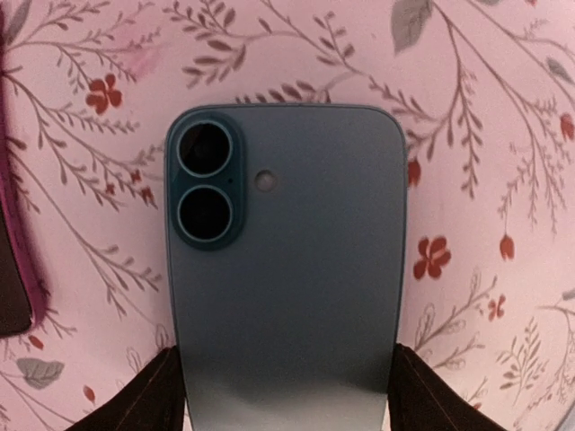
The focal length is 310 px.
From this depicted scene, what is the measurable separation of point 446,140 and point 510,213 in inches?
1.71

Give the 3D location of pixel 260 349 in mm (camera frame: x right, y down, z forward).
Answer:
(-8, 43, 88)

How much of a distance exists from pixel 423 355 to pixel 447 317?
0.70 inches

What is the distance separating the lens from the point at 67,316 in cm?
9.1

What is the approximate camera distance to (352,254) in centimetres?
8.6

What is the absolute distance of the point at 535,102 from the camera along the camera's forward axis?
100 millimetres

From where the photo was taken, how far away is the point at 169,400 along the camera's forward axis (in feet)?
0.260

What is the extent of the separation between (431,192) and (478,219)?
0.081 ft

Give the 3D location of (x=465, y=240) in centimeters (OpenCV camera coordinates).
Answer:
(6.8, 1.1, 10.1)

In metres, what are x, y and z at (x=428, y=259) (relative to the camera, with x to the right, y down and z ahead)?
(0.051, 0.017, 0.100)

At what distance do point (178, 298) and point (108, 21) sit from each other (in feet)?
0.330

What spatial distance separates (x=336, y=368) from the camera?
0.089m

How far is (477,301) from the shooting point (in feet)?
0.341

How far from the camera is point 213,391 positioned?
90mm

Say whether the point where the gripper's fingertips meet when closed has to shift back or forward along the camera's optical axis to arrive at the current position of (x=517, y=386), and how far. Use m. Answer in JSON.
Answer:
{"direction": "forward", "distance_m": 0.018}

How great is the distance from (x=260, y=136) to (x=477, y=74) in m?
0.090

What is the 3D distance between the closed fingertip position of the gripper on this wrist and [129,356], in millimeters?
57

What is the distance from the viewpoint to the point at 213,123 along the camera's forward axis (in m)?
0.080

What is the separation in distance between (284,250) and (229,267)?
0.054 feet

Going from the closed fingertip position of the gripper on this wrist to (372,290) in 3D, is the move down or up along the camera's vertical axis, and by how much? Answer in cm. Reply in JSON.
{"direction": "up", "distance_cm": 2.8}

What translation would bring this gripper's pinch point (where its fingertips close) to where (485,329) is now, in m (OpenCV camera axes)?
(0.086, -0.001, 0.012)

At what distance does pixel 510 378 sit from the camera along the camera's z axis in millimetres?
111
